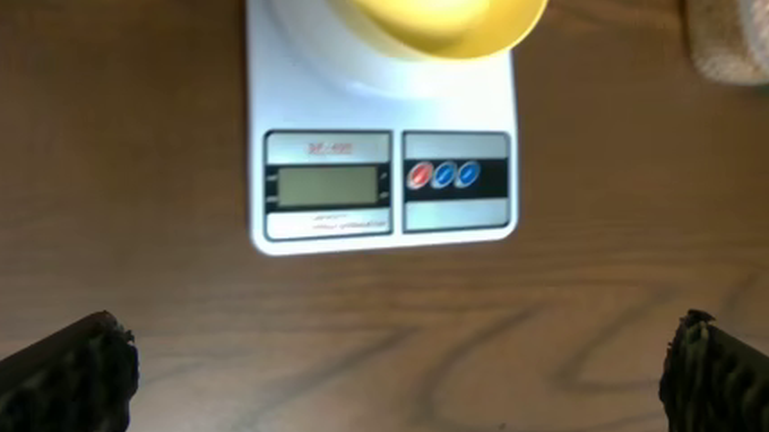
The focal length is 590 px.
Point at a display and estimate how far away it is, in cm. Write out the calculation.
Location: (314, 185)
Opposite edges: (278, 187), (376, 184)
Apparent size = sqrt((376 - 278)^2 + (187 - 184)^2) = 98 px
Actual size: about 5.1 cm
Distance from the camera = focal length * actual size / apparent size = 590 * 5.1 / 98 = 30.7 cm
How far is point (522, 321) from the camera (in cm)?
35.2
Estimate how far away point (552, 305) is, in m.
0.36
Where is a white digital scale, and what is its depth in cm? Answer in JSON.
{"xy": [380, 126], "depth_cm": 31.0}
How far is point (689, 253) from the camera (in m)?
0.41
